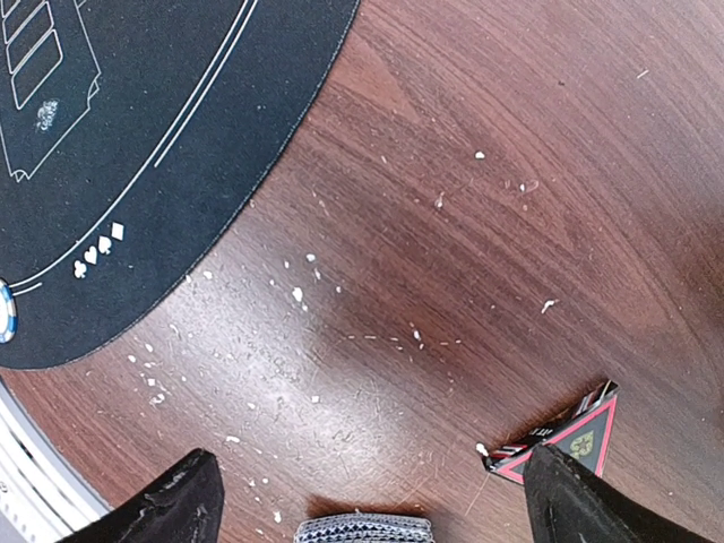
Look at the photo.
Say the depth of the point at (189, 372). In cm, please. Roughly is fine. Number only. 16
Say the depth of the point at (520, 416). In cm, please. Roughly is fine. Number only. 15
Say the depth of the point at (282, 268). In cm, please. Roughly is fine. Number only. 15
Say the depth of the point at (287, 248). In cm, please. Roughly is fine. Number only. 15
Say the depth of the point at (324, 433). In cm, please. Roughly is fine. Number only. 15
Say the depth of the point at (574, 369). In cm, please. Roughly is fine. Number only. 15
